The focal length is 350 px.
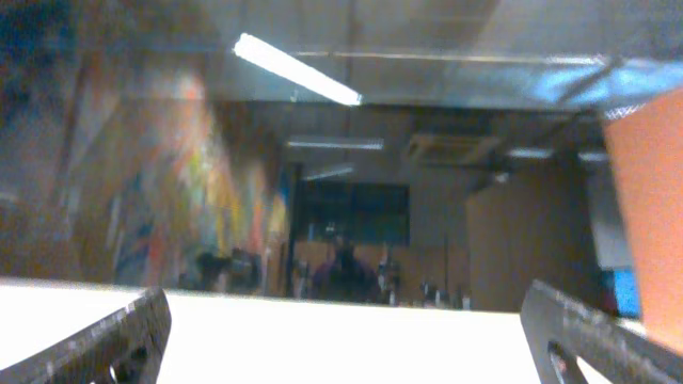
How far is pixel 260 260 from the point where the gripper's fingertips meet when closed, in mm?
2237

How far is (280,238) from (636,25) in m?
2.36

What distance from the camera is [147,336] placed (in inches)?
3.23

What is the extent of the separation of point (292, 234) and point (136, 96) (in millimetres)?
1264

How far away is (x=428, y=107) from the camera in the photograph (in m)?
2.71

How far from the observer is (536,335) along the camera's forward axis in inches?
3.51

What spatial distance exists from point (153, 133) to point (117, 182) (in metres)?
0.35

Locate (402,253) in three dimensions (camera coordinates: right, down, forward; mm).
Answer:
(400, 390, 2143)

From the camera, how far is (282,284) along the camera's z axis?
2266mm

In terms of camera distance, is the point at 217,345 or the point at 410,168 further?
the point at 410,168

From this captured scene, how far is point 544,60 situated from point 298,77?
155.8 centimetres

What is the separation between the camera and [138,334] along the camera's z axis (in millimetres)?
79

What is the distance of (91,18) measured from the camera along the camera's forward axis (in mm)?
1909

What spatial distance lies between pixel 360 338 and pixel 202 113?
201.8cm

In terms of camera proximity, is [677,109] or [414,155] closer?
[677,109]

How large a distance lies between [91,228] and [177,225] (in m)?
0.41

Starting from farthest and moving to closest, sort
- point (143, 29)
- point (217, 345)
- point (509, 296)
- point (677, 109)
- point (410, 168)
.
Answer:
point (410, 168), point (143, 29), point (509, 296), point (677, 109), point (217, 345)

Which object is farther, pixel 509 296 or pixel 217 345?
pixel 509 296

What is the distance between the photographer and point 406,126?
266.5 cm

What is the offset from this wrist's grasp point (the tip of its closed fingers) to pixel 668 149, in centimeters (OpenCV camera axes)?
(66.0, -11.6, 59.1)

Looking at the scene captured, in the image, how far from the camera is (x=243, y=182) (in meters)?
2.26

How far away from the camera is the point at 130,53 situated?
2029 millimetres

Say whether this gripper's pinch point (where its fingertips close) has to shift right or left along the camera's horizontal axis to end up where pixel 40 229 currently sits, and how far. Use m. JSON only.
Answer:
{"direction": "left", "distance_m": 1.407}

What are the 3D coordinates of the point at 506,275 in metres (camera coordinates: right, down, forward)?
(0.638, 0.324, 1.307)

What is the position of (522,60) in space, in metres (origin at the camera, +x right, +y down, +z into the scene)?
(1.132, -0.801, 2.112)

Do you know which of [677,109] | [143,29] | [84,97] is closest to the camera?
[677,109]

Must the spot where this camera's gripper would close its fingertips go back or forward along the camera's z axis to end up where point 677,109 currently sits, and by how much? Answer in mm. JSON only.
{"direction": "forward", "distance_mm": 590}
